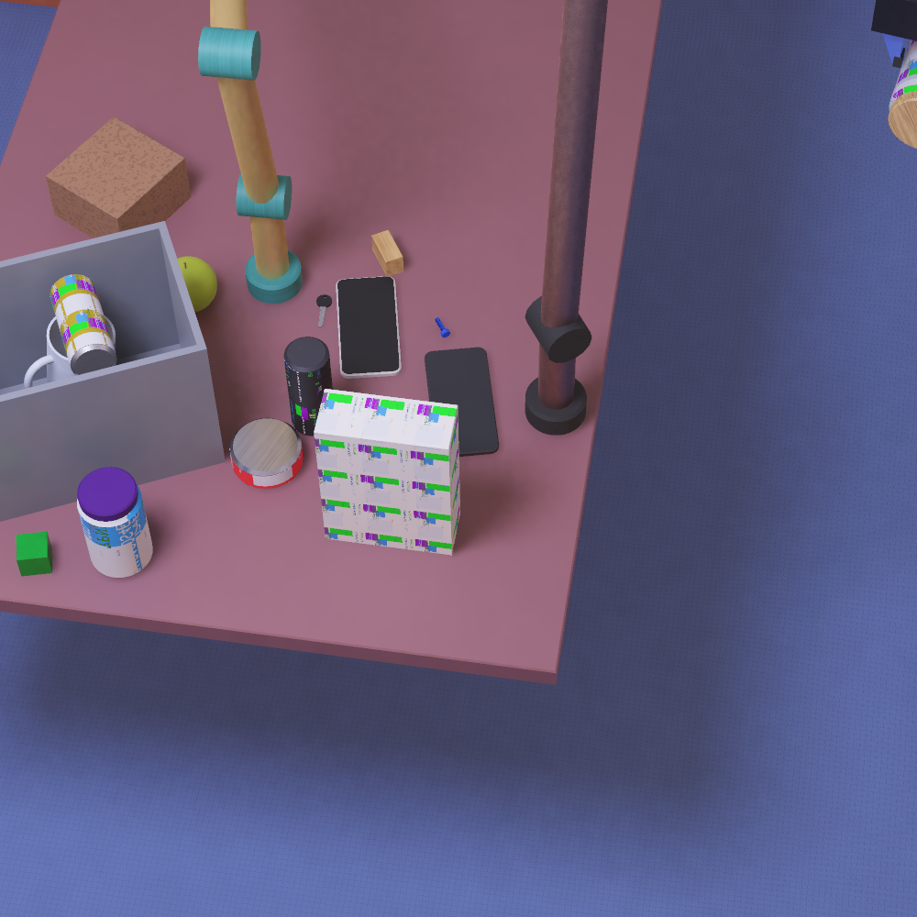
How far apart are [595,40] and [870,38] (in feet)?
6.29

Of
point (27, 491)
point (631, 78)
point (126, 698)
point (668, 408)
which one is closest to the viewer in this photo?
point (27, 491)

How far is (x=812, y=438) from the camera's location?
11.861ft

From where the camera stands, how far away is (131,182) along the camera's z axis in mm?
2965

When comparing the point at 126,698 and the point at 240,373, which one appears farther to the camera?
the point at 126,698

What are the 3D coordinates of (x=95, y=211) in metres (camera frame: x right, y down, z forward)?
(-0.457, -0.312, 2.953)

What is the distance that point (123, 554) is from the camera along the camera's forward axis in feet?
8.75

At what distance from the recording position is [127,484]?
8.621 ft

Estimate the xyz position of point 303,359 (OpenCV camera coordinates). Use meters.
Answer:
(-0.180, -0.116, 2.724)

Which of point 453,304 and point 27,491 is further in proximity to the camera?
point 453,304

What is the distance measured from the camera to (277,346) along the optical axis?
290.6 centimetres

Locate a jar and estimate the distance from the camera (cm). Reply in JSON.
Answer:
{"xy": [114, 522], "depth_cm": 261.9}

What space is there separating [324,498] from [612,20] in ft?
3.06

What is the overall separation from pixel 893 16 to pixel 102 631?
4.970 feet

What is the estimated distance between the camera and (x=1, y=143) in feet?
13.12

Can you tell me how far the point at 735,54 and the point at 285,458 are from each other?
1659 mm

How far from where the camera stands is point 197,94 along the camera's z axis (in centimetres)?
315.7

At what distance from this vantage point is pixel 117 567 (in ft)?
8.81
